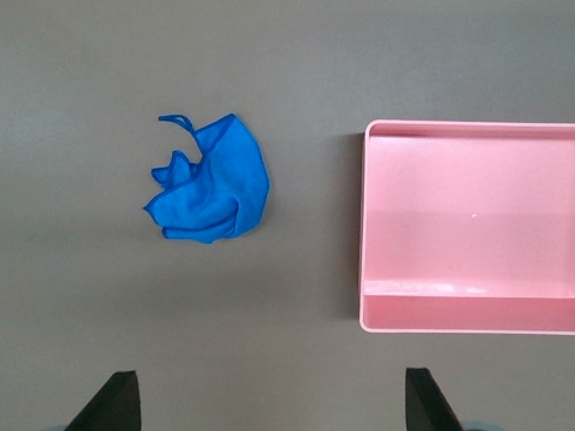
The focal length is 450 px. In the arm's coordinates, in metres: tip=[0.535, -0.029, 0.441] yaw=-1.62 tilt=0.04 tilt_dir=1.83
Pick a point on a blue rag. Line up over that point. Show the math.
Blue rag: at (212, 199)
Going straight down, the gripper lands at: (304, 214)
Error right in the image ≈ -0.111 m
Error up in the image ≈ 0.026 m
Image right, in the arm's axes = (cos(yaw), sin(yaw)) = (cos(-1.62), sin(-1.62)) = (-0.049, -0.999)
Image up, in the arm's axes = (-sin(yaw), cos(yaw)) = (0.999, -0.049)
Move = error right × image right + error up × image up = -0.111 × (-0.049, -0.999) + 0.026 × (0.999, -0.049) = (0.031, 0.110) m
New position = tip + move = (0.535, -0.029) + (0.031, 0.110) = (0.566, 0.081) m
Distance to move = √(0.031² + 0.110²) = 0.114 m
Lined up already (within 0.02 m)? 0.114 ≥ 0.02, so no
